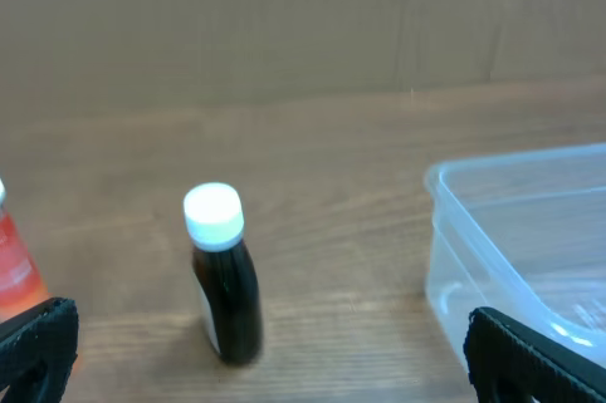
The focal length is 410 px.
- From the fingertips, how far forward (along the gripper axis) is the white cap at (211, 204)? Roughly is fine. Write numbers in words.
- Four inches.
- Need to know: does aligning with the white cap at (211, 204) require a leftward move of the jaws? Yes or no?
- Yes.
- Where does the container at (552, 241) sit, left or right, with respect to the gripper?
- Right.
- gripper pushed 13 inches where it points... still short of the container at (552, 241)? Yes or no?
- No.
